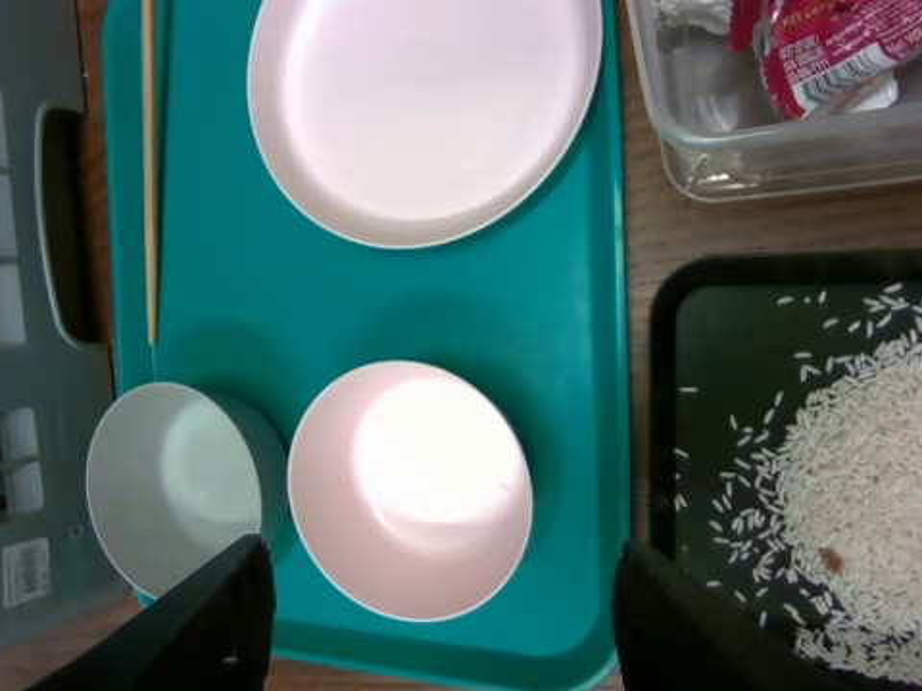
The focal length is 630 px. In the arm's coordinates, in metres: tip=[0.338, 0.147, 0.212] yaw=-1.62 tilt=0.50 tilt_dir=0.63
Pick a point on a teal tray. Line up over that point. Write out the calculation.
Teal tray: at (294, 306)
Going straight down, the gripper lands at: (589, 399)
Offset right in the image: about -0.165 m
Offset up in the image: about 0.045 m
Image right, in the arm's axes = (cos(yaw), sin(yaw)) = (cos(-1.62), sin(-1.62)) = (-0.049, -0.999)
Image up, in the arm's axes = (-sin(yaw), cos(yaw)) = (0.999, -0.049)
Move = offset right * image right + offset up * image up = -0.165 * (-0.049, -0.999) + 0.045 * (0.999, -0.049) = (0.053, 0.163) m
New position = tip + move = (0.338, 0.147) + (0.053, 0.163) = (0.391, 0.310) m
Distance to move = sqrt(0.053^2 + 0.163^2) = 0.171 m
Already lined up (within 0.02 m)? 0.171 >= 0.02, so no
